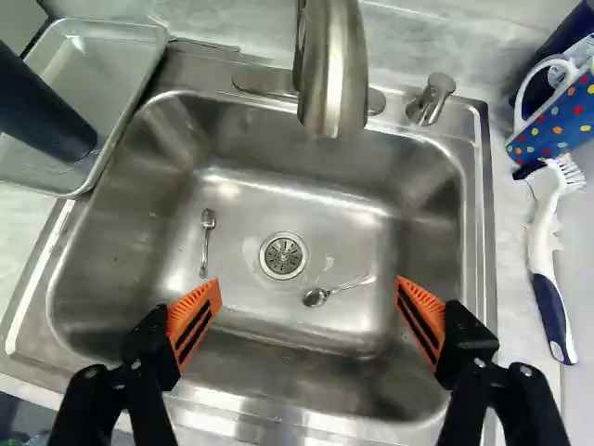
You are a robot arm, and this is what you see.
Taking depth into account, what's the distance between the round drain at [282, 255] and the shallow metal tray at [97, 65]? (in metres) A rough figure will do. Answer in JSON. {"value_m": 0.49}
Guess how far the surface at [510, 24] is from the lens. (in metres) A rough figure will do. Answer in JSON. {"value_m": 0.31}
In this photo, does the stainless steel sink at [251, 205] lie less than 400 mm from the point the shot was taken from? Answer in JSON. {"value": false}
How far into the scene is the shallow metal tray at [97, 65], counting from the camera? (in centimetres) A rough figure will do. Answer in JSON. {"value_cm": 38}
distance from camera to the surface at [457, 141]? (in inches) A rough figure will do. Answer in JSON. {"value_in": 14}
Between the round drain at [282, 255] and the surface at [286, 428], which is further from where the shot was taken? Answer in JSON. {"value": "round drain at [282, 255]"}
